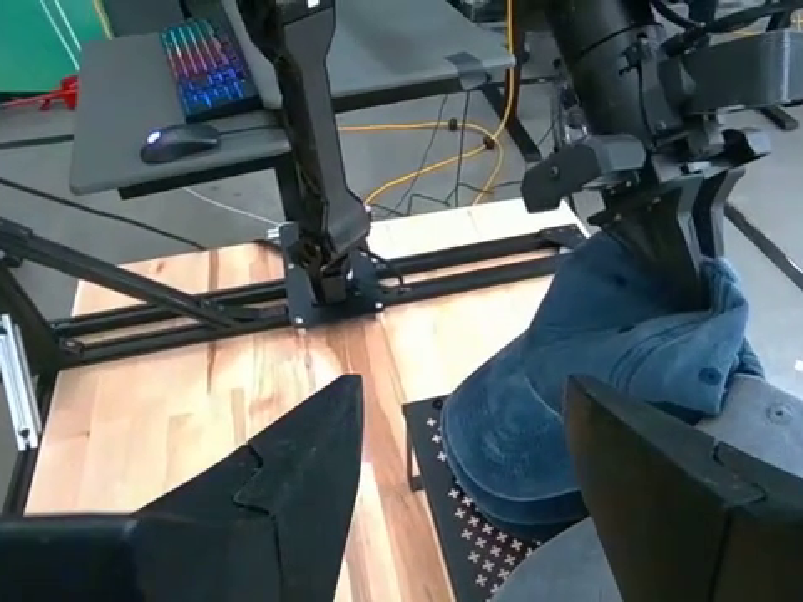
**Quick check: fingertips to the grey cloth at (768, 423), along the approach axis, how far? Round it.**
4 inches.

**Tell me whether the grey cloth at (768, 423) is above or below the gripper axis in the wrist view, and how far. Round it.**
Down: 3 inches.

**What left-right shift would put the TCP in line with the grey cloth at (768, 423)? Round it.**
Right: 6 inches.

